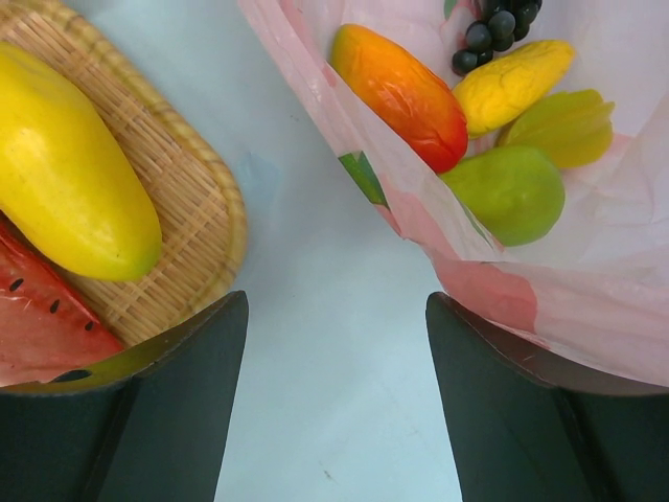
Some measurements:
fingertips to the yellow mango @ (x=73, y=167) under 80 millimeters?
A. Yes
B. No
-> B
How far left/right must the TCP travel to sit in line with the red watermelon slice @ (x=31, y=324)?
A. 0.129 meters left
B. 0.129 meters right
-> A
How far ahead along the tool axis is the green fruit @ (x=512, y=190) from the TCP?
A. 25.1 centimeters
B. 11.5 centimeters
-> B
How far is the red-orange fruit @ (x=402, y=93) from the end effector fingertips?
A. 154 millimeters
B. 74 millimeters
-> A
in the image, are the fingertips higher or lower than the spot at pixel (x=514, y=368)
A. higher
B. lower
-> A
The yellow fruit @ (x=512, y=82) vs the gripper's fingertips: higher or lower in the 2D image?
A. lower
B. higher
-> B
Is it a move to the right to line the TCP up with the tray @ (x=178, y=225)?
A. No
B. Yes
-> A
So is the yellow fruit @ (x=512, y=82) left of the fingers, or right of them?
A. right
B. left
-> A
